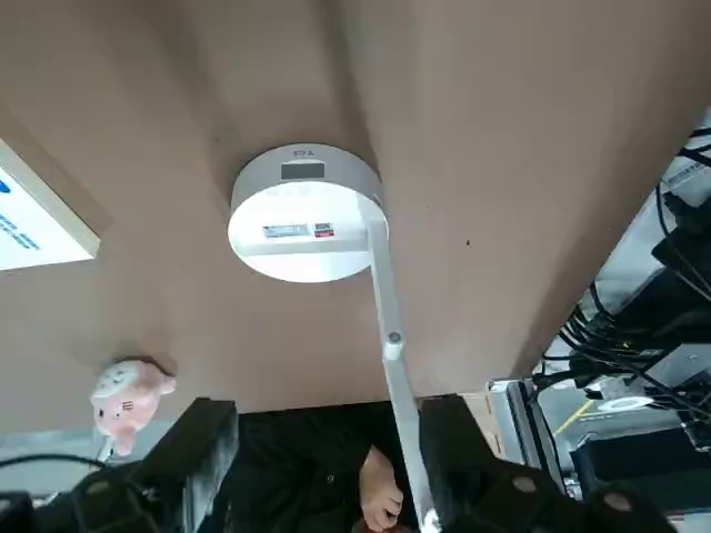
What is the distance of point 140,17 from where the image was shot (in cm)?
21.8

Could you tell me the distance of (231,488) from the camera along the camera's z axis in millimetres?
855

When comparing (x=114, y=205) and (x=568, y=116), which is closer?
(x=568, y=116)

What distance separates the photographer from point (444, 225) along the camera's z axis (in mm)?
373

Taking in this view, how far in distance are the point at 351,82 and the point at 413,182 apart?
0.10 m

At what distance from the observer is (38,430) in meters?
0.76

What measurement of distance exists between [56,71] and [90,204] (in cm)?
11.1

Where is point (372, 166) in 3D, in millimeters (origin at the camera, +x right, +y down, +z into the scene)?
(10, -76, 311)

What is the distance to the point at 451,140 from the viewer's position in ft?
0.97

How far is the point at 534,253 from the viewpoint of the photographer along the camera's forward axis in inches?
16.39

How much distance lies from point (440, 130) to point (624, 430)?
5126mm

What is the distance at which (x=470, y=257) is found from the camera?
0.41 m

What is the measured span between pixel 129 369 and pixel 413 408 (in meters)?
0.42

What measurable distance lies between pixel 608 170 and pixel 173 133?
31.8 centimetres

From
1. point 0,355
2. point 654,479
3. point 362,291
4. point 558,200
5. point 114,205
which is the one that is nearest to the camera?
point 114,205

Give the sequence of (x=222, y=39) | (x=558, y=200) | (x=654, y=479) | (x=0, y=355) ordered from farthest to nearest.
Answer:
(x=654, y=479)
(x=0, y=355)
(x=558, y=200)
(x=222, y=39)

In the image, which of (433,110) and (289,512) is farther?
(289,512)

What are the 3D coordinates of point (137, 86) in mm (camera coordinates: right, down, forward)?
(-129, -108, 248)

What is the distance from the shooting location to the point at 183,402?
69.3 centimetres

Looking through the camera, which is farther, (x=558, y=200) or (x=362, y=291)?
(x=362, y=291)

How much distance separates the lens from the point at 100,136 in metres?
0.27

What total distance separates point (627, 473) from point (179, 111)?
5.42 meters

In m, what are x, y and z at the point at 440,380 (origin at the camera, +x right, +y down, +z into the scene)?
(0.131, 0.176, 0.690)
